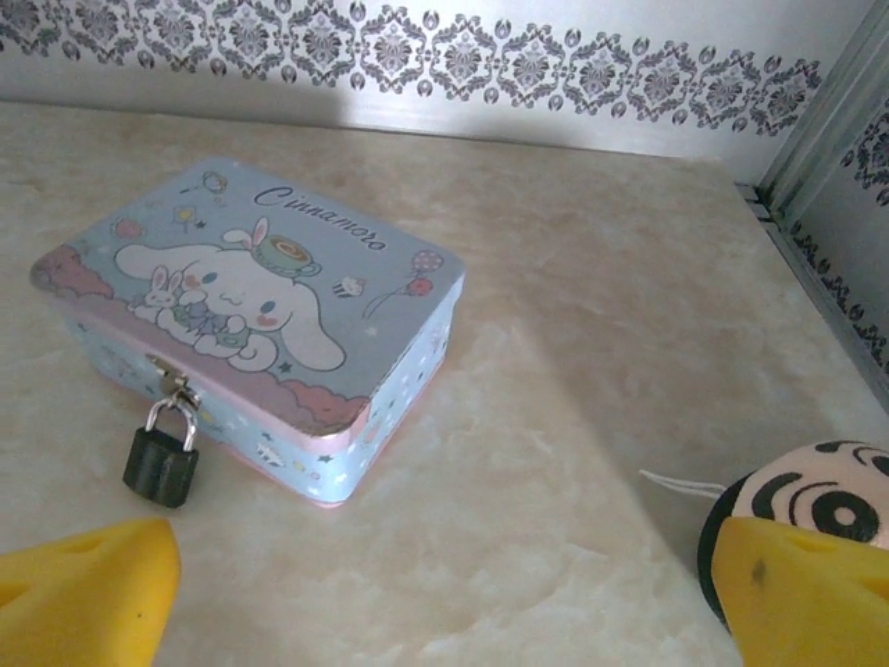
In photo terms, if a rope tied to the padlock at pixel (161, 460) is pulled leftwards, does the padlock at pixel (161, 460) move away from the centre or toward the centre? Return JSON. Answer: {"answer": "away from the centre"}
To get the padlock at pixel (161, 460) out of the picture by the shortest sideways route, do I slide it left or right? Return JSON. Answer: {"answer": "left"}
